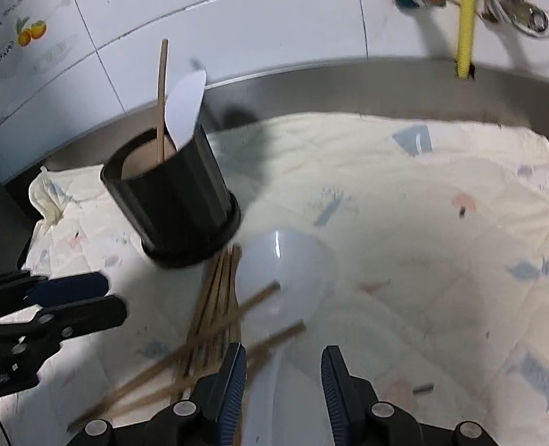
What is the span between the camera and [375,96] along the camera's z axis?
32.5cm

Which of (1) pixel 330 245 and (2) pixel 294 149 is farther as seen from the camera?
(2) pixel 294 149

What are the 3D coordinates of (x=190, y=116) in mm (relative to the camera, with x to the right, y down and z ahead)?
(-76, -99, 254)

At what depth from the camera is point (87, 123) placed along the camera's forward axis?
382 millimetres

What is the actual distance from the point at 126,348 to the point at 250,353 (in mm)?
126

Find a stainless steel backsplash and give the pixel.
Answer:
[353,84]

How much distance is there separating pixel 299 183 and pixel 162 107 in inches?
6.68

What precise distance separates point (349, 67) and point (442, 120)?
0.140m

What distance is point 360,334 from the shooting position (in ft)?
0.641

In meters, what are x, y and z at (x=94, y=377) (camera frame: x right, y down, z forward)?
(-0.170, 0.134, 0.210)

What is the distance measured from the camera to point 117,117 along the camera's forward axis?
366 millimetres

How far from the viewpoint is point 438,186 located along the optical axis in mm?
280

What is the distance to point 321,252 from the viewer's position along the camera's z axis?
256 millimetres

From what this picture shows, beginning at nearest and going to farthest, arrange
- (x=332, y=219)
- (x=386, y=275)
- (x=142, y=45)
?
1. (x=386, y=275)
2. (x=332, y=219)
3. (x=142, y=45)

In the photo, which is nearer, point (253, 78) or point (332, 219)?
point (332, 219)

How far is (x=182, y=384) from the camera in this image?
188mm

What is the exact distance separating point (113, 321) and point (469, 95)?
433 mm

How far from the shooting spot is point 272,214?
0.305 m
